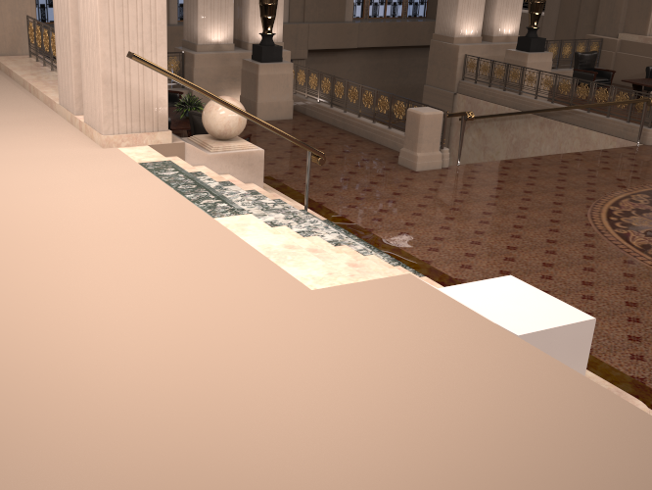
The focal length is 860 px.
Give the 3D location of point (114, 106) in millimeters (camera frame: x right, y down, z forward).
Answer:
(-2121, -1383, 8604)

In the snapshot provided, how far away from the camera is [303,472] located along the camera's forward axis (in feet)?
11.8

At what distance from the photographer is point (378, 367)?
179 inches

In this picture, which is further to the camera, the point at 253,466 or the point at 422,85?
the point at 422,85

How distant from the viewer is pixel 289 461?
3.68 meters

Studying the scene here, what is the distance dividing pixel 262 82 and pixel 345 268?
905 centimetres

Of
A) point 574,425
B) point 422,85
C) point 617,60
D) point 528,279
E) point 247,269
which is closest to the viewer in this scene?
point 574,425

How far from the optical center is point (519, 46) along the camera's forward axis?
18.0 m

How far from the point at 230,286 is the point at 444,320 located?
1.36 meters

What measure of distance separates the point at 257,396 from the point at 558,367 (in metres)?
1.66

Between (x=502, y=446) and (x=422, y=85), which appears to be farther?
(x=422, y=85)

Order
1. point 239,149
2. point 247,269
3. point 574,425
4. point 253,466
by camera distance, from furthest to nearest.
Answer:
point 239,149, point 247,269, point 574,425, point 253,466

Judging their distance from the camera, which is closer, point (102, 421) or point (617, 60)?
point (102, 421)

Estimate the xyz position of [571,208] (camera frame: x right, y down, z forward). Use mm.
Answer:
(3035, -445, 10977)

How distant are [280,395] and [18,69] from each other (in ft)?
31.5

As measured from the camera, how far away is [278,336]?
15.8 feet

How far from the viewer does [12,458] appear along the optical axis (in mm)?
3549

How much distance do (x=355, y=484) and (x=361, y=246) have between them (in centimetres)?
487

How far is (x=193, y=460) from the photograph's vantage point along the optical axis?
3631mm

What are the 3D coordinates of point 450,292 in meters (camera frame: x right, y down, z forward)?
(0.86, 0.33, 6.00)

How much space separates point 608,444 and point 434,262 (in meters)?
4.97

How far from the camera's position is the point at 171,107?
44.3 ft

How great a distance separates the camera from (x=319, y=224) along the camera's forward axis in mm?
8381
